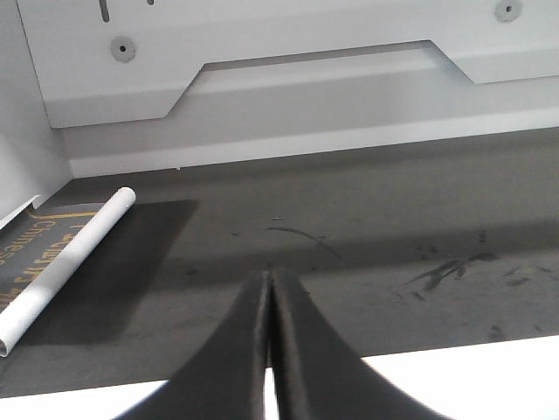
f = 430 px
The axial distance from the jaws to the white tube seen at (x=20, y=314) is 29 cm.
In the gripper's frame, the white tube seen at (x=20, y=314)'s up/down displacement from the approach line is 22 cm down.
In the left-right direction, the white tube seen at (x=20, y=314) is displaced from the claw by 26 cm to the left.
